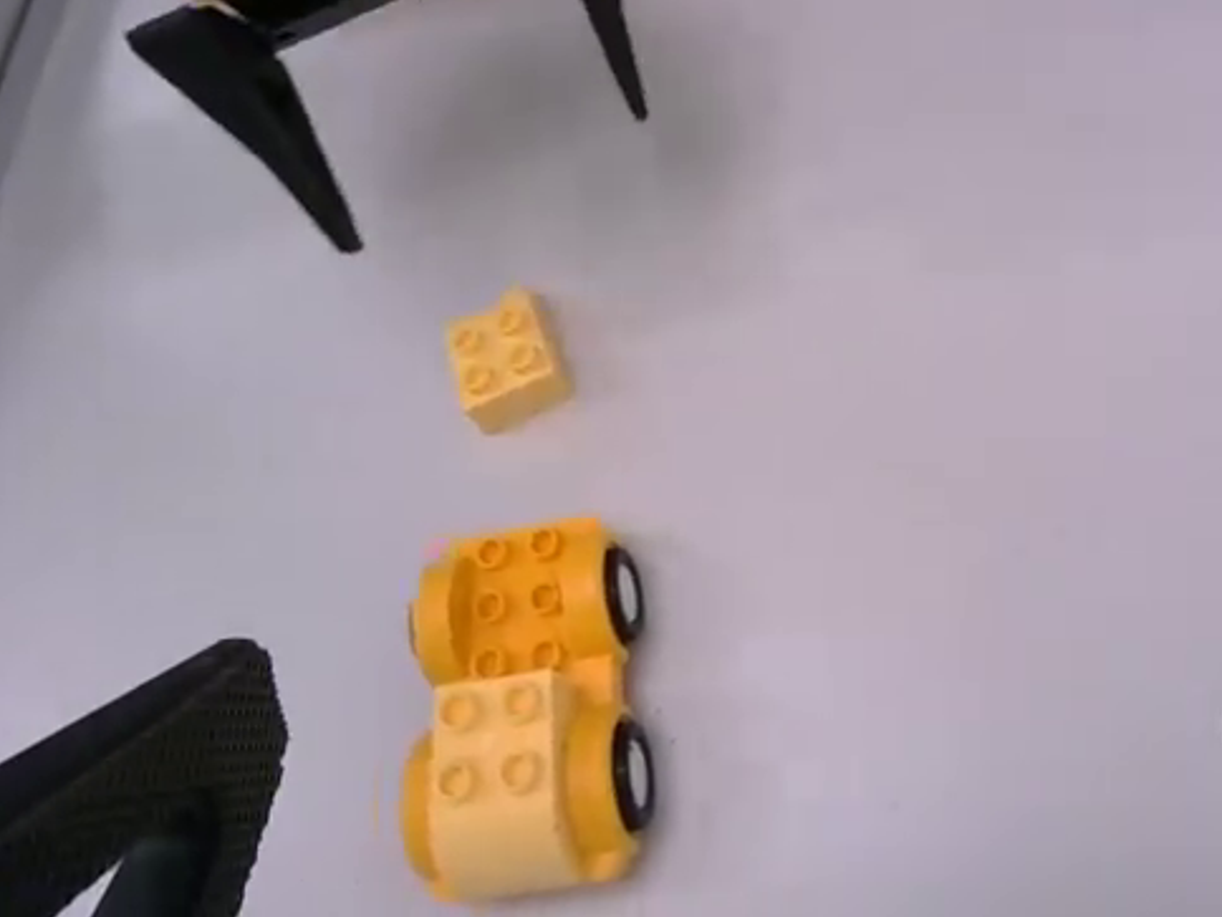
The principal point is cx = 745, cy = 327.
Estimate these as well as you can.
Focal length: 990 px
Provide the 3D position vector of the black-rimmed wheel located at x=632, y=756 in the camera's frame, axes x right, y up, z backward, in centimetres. -2.9, -11.1, -25.5
